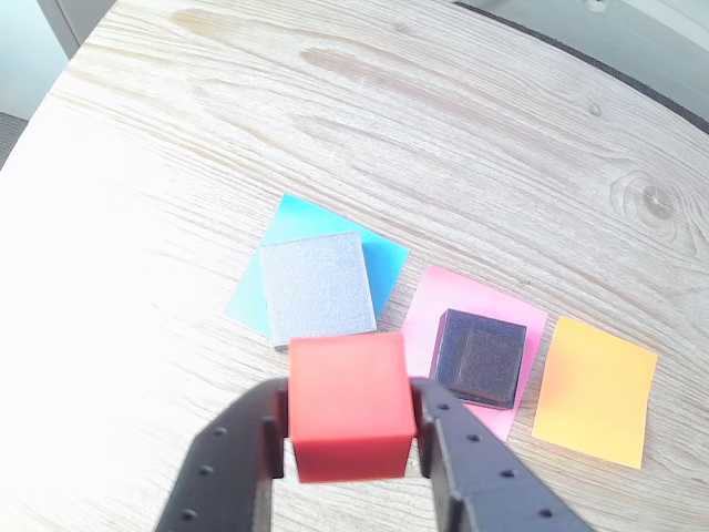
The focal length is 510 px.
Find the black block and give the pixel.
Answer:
(448, 359)

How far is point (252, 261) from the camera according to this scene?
0.384 metres

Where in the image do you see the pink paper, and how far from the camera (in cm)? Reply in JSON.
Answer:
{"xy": [471, 300], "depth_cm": 38.0}

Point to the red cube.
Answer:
[351, 406]

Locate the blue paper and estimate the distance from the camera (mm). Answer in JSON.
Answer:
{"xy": [382, 270], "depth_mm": 391}

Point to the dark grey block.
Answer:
(484, 366)
